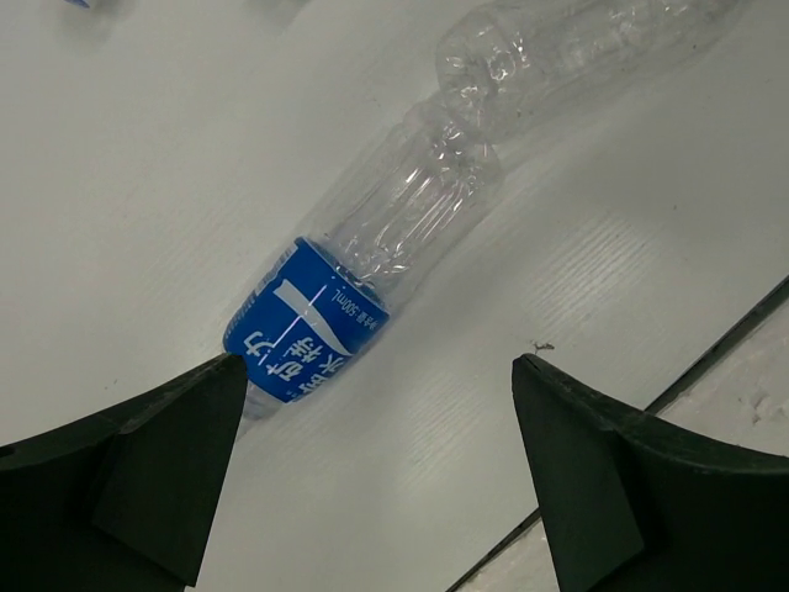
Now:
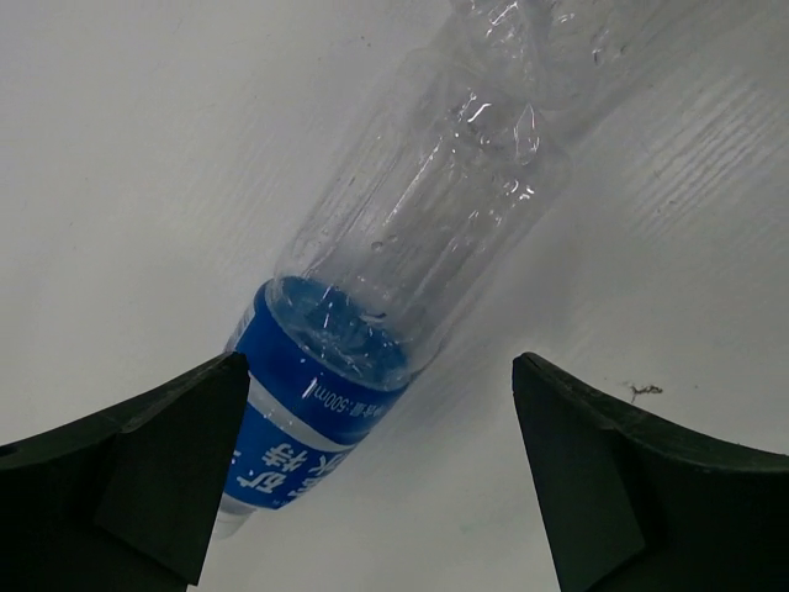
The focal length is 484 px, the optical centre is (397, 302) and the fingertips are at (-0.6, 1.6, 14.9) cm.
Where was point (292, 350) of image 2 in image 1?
[327, 269]
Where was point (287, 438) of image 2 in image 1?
[312, 333]
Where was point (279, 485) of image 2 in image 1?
[295, 375]
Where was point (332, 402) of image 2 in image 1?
[347, 307]
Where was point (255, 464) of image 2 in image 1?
[284, 353]
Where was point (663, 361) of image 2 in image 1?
[555, 327]
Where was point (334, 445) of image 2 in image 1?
[340, 348]
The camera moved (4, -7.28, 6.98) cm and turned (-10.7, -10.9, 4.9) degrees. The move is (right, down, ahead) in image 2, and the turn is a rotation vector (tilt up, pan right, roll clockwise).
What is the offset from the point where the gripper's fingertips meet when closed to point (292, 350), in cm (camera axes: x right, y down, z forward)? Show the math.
Match in image 1: (327, 269)
Lens distortion: small
With the camera's turn undone = (327, 269) rotated by (10.7, 10.9, -4.9) degrees = (412, 179)
Disparity in y = 179 − 350 = -171 px
Pixels from centre = 179 − 302 = -123 px
Depth = (focal length × move down − pixels from centre × move ahead) / disparity = (484 × (-7.28) − (-123) × 6.98) / (-171) = (-3523.52 − (-858.54)) / (-171) = -2664.98 / (-171) = 15.6 cm
Right of the camera = (x − centre x) × depth / focal length = (292 − 397) × 15.6 / 484 = -3.4 cm
Down from the camera = (y − centre y) × depth / focal length = (350 − 302) × 15.6 / 484 = 1.5 cm
From the fingertips = (right, down, depth) − fingertips = (-3.4, 1.5, 15.6) − (-0.6, 1.6, 14.9) = (-2.8, -0.1, 0.7) cm
Would the fingertips close on that exact spot? maybe
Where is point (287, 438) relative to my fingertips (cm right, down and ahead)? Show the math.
Match in image 1: (312, 333)
Lens distortion: small
With the camera's turn undone = (312, 333) rotated by (10.7, 10.9, -4.9) degrees = (404, 245)
Disparity in y = 245 − 438 = -193 px
Pixels from centre = 245 − 302 = -57 px
Depth = (focal length × move down − pixels from centre × move ahead) / disparity = (484 × (-7.28) − (-57) × 6.98) / (-193) = (-3523.52 − (-397.86)) / (-193) = -3125.66 / (-193) = 16.2 cm
Right of the camera = (x − centre x) × depth / focal length = (287 − 397) × 16.2 / 484 = -3.7 cm
Down from the camera = (y − centre y) × depth / focal length = (438 − 302) × 16.2 / 484 = 4.6 cm
From the fingertips = (right, down, depth) − fingertips = (-3.7, 4.6, 16.2) − (-0.6, 1.6, 14.9) = (-3.1, 3.0, 1.3) cm
Would the fingertips close on that exact spot? no
